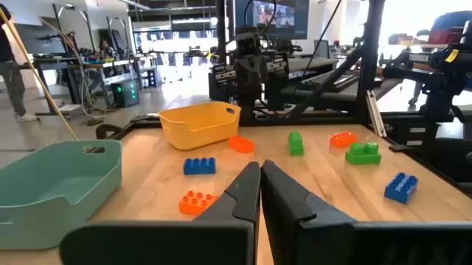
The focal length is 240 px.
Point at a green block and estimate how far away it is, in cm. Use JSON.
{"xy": [363, 154], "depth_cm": 50.0}
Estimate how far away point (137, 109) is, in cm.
428.9
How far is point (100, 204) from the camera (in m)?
0.375
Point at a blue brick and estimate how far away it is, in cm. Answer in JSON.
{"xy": [400, 188], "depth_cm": 37.5}
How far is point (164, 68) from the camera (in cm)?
526.9
